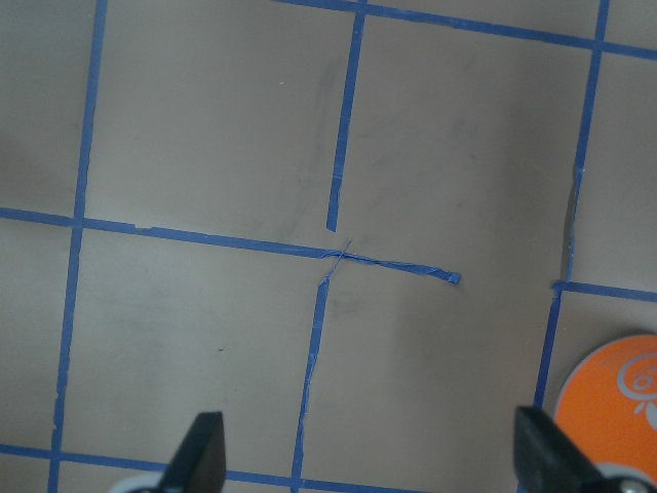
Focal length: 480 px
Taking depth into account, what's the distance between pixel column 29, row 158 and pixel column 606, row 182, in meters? roughly 0.564 meters
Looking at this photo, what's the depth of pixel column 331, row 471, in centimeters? About 48.9 centimeters from the camera.
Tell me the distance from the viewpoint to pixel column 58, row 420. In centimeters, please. Somewhere near 47.5 centimeters.
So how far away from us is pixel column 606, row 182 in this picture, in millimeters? The camera is 475 millimeters from pixel column 606, row 182.
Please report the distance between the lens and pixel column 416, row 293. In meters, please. Roughly 0.478 meters from the viewpoint.
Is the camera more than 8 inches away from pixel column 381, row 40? yes
